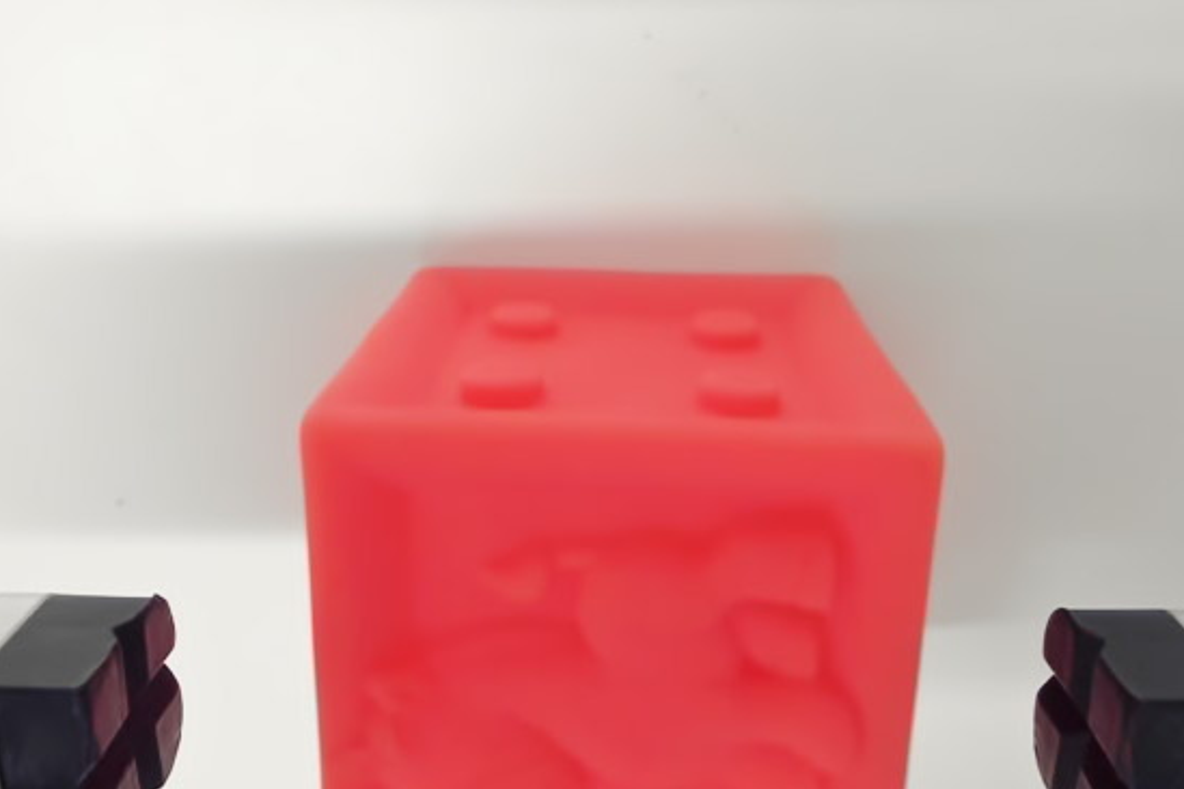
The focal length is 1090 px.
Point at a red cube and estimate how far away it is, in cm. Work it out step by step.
Pixel: (622, 507)
Edges: (313, 563), (928, 563)
Apparent size = 928 - 313 = 615 px
True size ≈ 5.3 cm
Depth = focal length × true size / apparent size = 1090 × 5.3 / 615 = 9.4 cm
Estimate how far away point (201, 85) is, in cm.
13.4
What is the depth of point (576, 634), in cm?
9.8
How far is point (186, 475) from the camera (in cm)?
14.9
